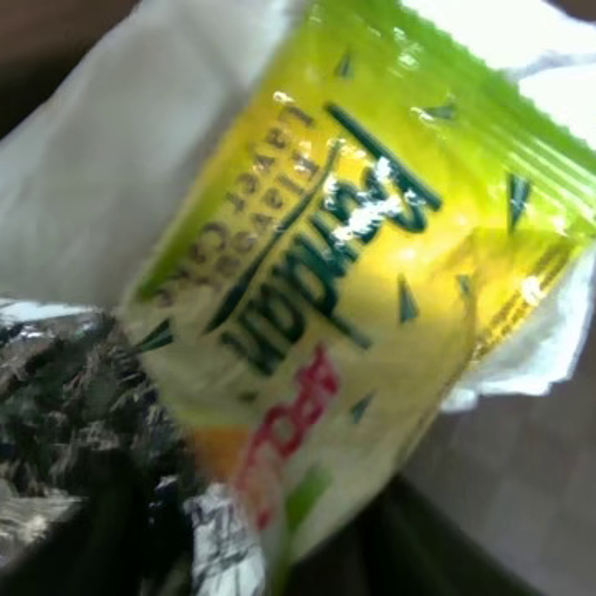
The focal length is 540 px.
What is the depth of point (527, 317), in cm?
9.0
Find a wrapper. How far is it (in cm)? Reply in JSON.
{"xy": [398, 207], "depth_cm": 9.0}
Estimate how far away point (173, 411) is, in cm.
8.8
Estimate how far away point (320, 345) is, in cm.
9.0
